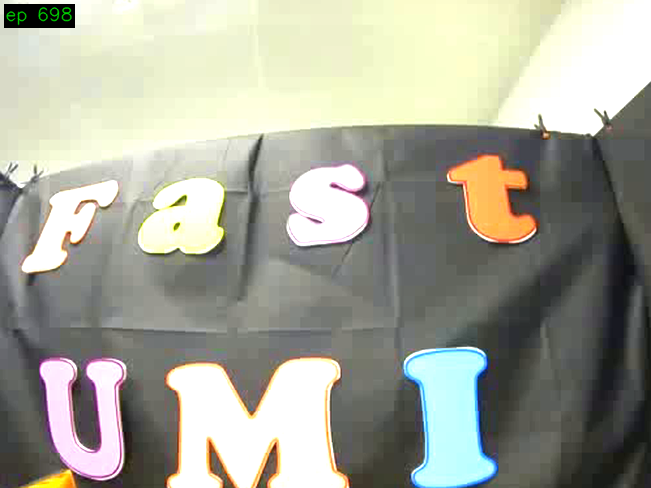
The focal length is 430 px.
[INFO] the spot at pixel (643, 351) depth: 25.6 inches
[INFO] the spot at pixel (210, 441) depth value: 27.7 inches
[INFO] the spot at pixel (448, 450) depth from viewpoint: 25.3 inches
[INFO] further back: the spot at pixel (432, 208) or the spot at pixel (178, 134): the spot at pixel (178, 134)
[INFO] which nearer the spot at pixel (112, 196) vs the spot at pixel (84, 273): the spot at pixel (84, 273)
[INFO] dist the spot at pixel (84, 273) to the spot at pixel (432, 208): 35.0 inches
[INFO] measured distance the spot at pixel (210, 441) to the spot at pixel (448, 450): 18.1 inches
